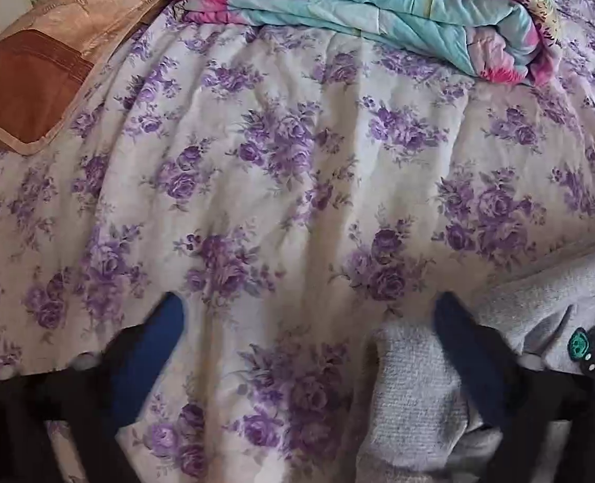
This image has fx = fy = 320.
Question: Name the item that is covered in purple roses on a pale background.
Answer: A floral bed sheet

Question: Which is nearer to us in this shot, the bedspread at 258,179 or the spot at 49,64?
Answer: The bedspread

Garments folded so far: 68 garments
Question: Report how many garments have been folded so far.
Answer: So far, 68 garments have been folded.

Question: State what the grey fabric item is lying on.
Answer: The grey fabric item is lying on the floral bed sheet.

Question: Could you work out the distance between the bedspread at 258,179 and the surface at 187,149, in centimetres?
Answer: 6.2 cm

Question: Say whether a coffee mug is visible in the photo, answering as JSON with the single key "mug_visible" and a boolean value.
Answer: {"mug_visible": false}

